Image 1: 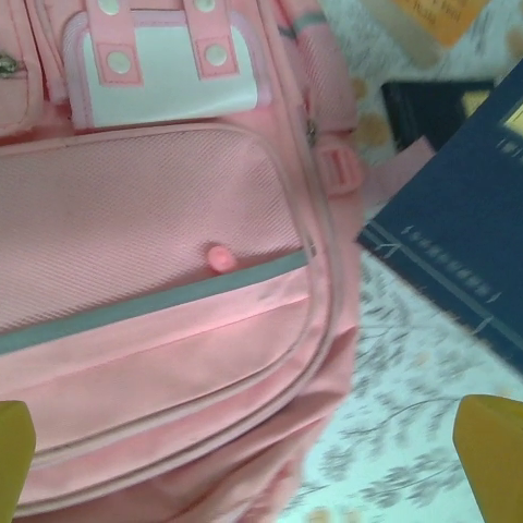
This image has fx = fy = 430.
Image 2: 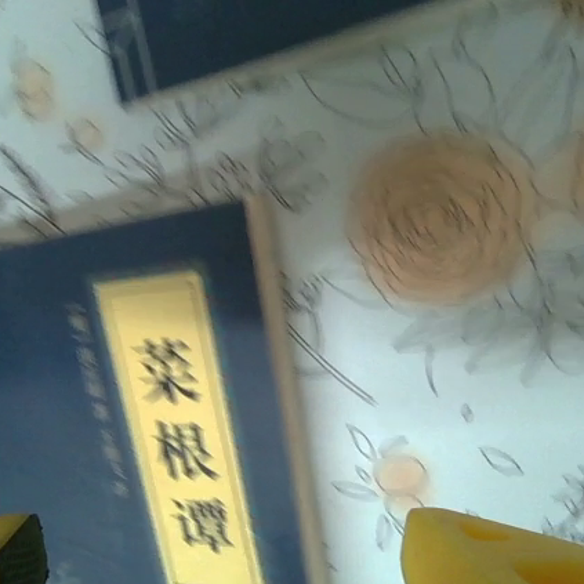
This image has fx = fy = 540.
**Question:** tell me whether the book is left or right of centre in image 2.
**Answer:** Left

